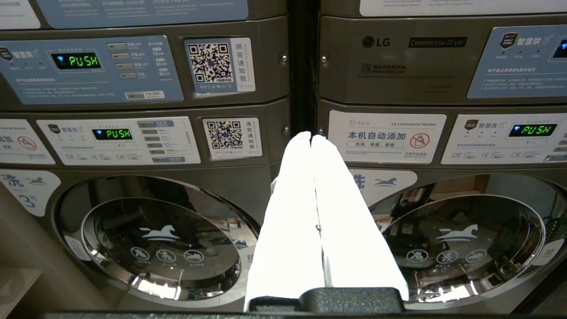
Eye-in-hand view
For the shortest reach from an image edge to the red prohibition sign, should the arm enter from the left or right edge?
right
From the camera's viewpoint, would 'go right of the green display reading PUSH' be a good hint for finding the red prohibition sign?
yes
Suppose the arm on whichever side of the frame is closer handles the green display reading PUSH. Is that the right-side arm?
no
